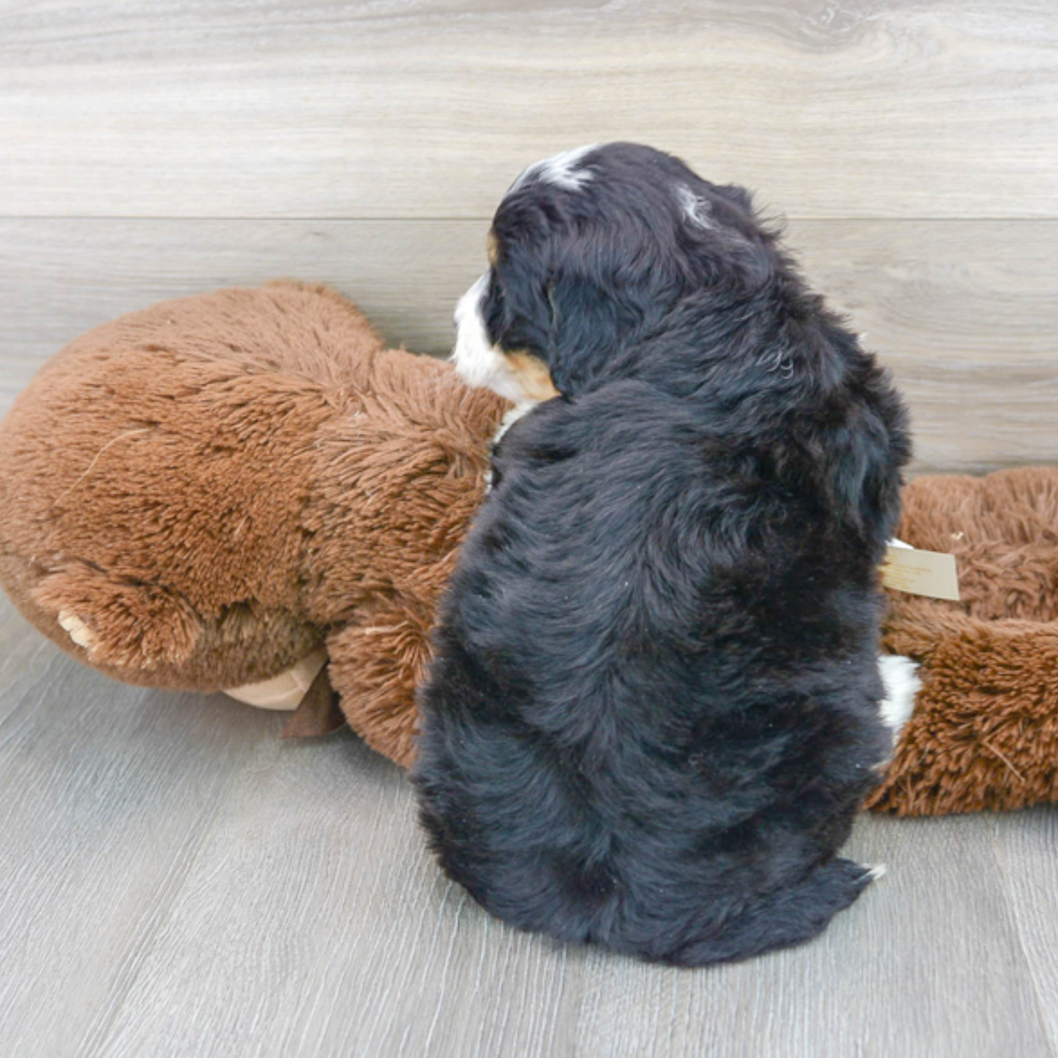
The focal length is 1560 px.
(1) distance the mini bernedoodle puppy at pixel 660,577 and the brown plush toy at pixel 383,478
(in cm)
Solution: approx 15.1 centimetres
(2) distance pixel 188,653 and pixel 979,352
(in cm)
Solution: approx 36.4 centimetres
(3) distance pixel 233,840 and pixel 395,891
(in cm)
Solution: approx 7.4 centimetres
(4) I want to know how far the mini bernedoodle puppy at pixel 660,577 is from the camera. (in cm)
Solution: The mini bernedoodle puppy at pixel 660,577 sits about 49.2 centimetres away.
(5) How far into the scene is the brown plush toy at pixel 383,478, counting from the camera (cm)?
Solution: 59.2 centimetres.
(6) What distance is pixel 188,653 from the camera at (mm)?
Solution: I'd say 587 millimetres.
